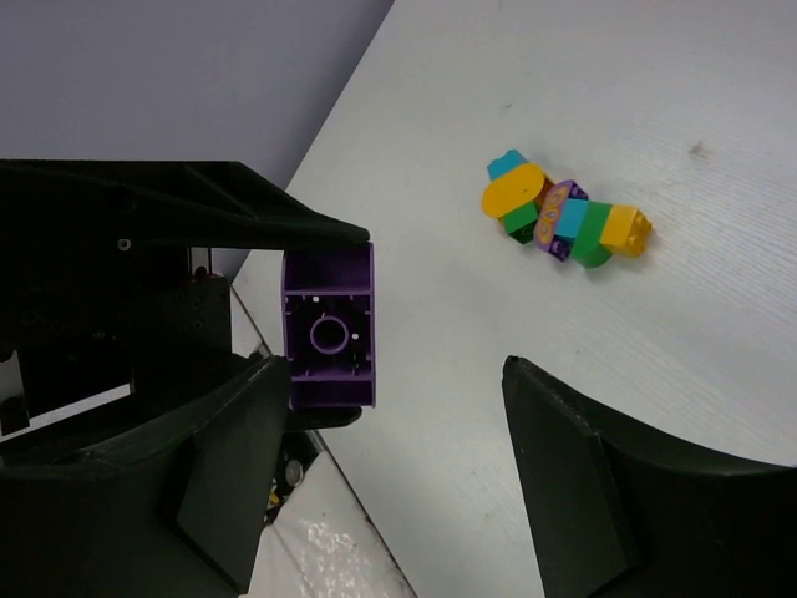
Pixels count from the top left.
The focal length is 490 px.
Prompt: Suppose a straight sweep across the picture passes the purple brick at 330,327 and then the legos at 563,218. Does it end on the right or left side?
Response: right

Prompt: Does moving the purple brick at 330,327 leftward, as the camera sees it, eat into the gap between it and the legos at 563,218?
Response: no

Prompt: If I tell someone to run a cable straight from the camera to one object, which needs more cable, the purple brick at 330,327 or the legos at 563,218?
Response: the legos

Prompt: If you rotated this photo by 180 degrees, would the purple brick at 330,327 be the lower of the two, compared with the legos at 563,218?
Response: no

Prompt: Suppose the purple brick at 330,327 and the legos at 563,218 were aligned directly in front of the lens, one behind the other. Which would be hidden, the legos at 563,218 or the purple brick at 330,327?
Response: the legos

